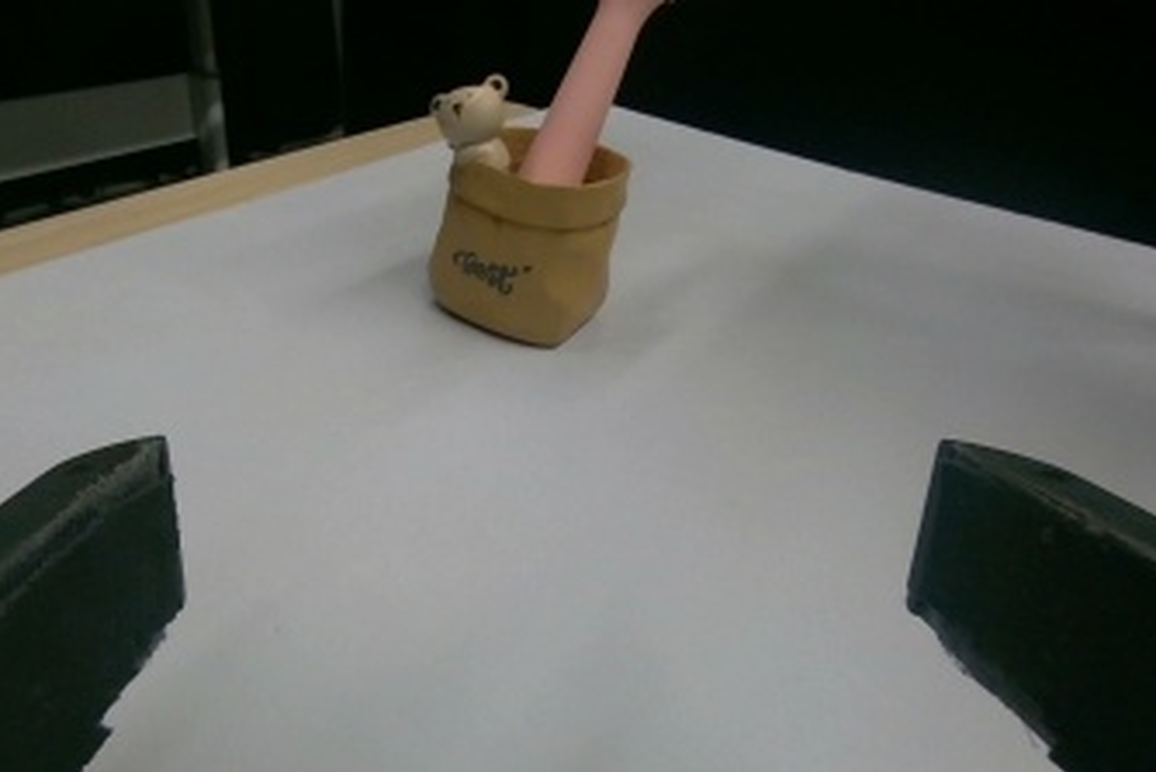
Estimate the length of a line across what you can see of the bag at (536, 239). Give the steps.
True size ≈ 7.3 cm
Opposite edges: (444, 222), (607, 253)
Size in the image = √((607 − 444)² + (253 − 222)²) = 166 px
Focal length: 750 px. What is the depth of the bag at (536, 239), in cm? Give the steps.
Depth = focal length × true size ÷ size in the image = 750 × 7.3 ÷ 166 = 33.0 cm
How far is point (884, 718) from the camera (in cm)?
20.4
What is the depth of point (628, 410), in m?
0.314
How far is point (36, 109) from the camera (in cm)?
159.6
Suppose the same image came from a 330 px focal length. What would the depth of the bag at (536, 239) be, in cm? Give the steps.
Depth = focal length × true size ÷ size in the image = 330 × 7.3 ÷ 166 = 14.5 cm
